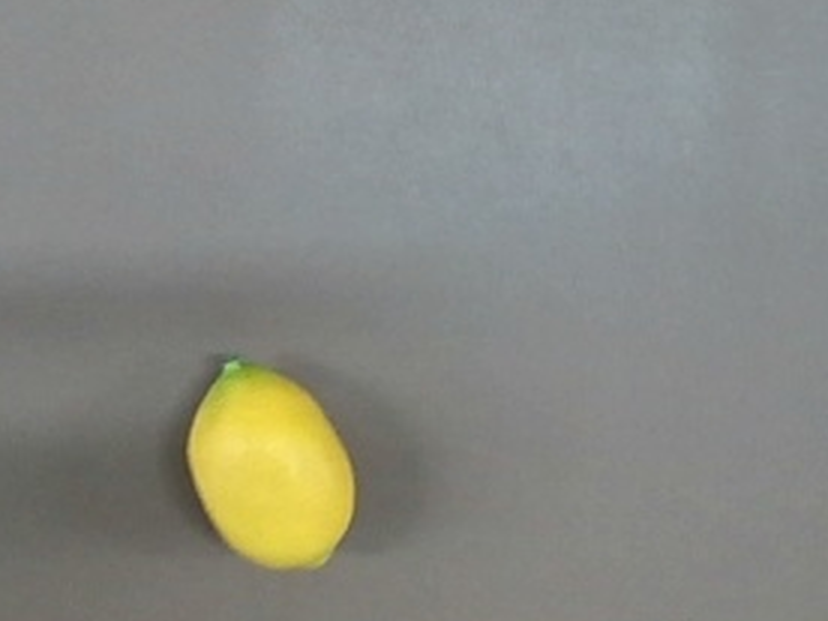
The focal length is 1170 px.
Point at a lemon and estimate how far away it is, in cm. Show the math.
Position in the image: (268, 460)
Edge pixels: (191, 429), (352, 509)
Size in pixels = sqrt((352 - 191)^2 + (509 - 429)^2) = 180 px
True size ≈ 7.4 cm
Depth = focal length * true size / size in pixels = 1170 * 7.4 / 180 = 48.1 cm
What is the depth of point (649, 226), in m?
0.513
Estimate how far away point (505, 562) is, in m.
0.520
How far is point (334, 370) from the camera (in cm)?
51.3
